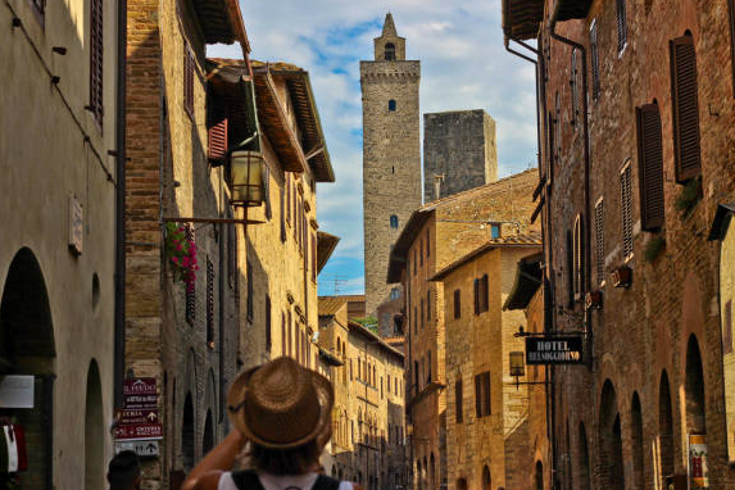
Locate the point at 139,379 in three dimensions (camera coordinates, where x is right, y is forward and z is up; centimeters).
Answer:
(-244, 1493, -143)

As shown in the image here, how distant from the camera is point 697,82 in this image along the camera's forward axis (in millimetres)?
13196

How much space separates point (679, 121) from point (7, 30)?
24.0 ft

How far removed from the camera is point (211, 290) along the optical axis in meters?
21.0

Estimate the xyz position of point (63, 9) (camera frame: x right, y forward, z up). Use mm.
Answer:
(-2397, 10998, 1856)

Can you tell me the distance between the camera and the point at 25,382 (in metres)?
10.1

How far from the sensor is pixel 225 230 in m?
22.8

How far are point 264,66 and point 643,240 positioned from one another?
1078 cm

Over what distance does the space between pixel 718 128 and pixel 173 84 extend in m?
7.87

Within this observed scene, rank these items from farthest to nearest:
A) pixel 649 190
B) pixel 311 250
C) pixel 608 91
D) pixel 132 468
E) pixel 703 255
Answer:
1. pixel 311 250
2. pixel 608 91
3. pixel 649 190
4. pixel 703 255
5. pixel 132 468

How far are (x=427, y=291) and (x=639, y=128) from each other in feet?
113

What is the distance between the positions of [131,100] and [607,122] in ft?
21.8

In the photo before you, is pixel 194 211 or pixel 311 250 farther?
pixel 311 250

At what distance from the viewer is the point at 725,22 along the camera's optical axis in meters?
11.2

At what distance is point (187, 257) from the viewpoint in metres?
16.7

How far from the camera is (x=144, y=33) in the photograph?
1599 cm

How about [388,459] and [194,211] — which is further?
[388,459]

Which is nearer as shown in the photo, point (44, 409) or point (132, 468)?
point (132, 468)

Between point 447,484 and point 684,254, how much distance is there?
109ft

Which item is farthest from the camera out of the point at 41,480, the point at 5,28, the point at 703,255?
the point at 703,255

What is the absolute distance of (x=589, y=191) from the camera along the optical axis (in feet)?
68.0

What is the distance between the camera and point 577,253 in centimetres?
2212

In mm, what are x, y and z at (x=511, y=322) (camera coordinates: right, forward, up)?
(4139, 40147, -2236)
